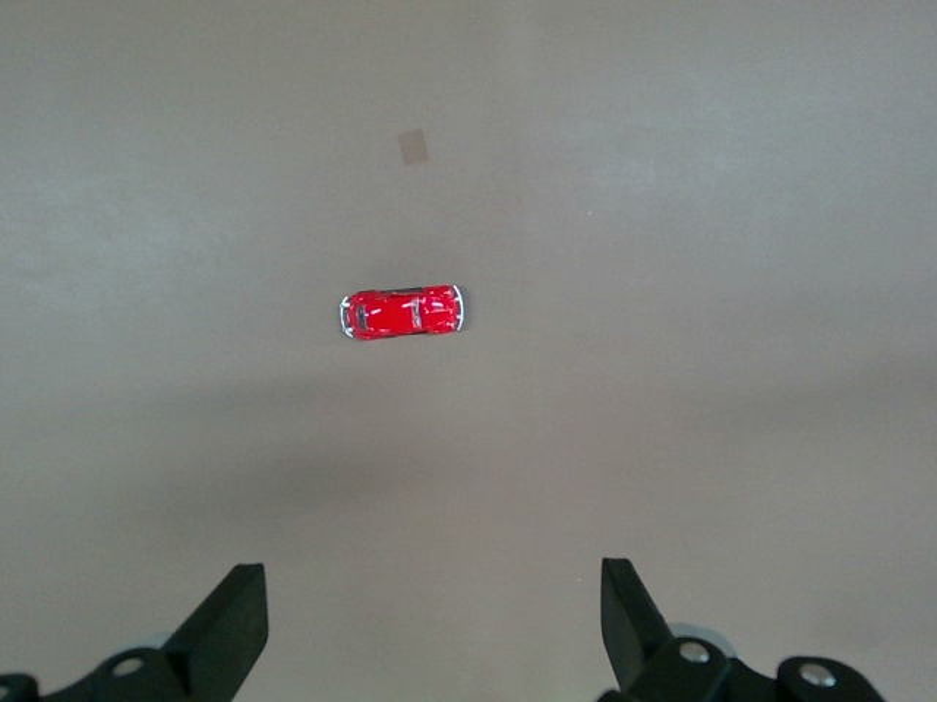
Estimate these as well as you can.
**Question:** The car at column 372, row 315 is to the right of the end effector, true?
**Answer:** No.

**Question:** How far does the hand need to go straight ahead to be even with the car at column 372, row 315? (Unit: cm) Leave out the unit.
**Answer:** 36.5

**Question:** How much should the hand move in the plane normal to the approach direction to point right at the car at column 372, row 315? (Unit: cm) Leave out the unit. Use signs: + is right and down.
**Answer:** (-8.3, -6.9)

